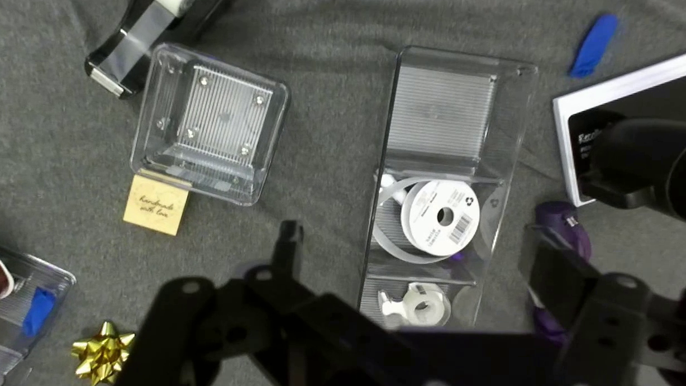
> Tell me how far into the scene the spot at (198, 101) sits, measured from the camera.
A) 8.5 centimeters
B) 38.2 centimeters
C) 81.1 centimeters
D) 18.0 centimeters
B
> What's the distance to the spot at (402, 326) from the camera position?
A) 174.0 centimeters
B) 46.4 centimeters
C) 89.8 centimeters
B
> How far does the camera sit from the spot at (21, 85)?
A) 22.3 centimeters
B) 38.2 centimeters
B
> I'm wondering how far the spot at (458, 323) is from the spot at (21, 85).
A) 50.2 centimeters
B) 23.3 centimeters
A
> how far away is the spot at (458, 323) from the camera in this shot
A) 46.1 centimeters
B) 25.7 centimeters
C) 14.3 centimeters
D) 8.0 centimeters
A
